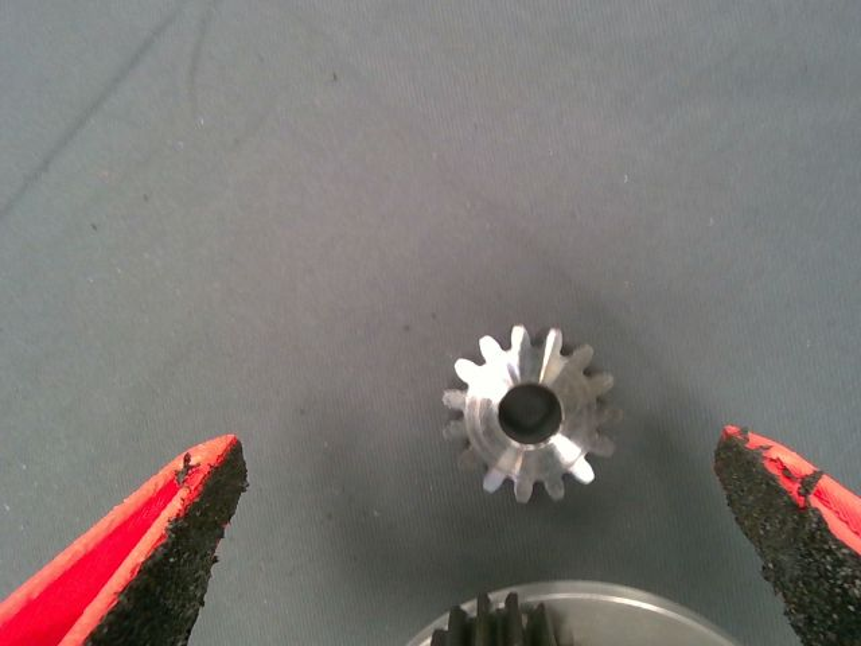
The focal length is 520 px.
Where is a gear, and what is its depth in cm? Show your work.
Pixel: (533, 411)
Endpoints: (464, 416), (617, 410)
Size in pixels = sqrt((617 - 464)^2 + (416 - 410)^2) = 153 px
Actual size: about 4.0 cm
Distance = focal length * actual size / size in pixels = 520 * 4.0 / 153 = 13.6 cm
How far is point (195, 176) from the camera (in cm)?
14.6
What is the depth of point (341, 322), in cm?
14.4
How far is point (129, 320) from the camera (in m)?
0.15
